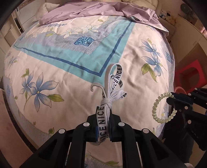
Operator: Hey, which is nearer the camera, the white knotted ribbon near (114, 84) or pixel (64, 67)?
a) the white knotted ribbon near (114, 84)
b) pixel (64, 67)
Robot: a
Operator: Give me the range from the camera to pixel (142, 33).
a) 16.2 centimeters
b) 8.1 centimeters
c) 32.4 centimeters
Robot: c
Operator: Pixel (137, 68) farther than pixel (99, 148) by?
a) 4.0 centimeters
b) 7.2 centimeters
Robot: b
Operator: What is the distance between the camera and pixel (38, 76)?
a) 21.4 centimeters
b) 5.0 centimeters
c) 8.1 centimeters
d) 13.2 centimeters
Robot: a
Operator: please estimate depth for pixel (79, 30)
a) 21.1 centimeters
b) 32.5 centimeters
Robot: b
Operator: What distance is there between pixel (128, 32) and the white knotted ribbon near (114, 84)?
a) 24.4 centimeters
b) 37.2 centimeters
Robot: b
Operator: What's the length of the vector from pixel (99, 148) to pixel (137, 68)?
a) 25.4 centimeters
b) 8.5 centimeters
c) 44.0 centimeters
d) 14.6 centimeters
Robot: a
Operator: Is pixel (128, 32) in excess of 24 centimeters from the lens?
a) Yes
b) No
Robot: a
